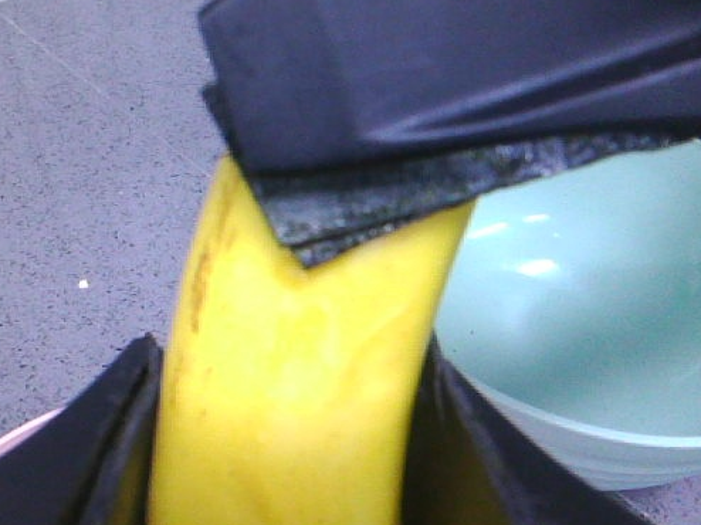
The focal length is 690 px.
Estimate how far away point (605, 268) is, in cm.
35.9
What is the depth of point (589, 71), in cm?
7.6
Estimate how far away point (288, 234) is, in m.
0.087
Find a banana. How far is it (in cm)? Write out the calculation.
Position in the image: (293, 363)
Edges: (163, 378), (408, 426)
Size in the image = √((408 - 163)² + (426 - 378)²) = 250 px
Actual size ≈ 3.5 cm
Distance from the camera = focal length × actual size / size in the image = 690 × 3.5 / 250 = 9.7 cm
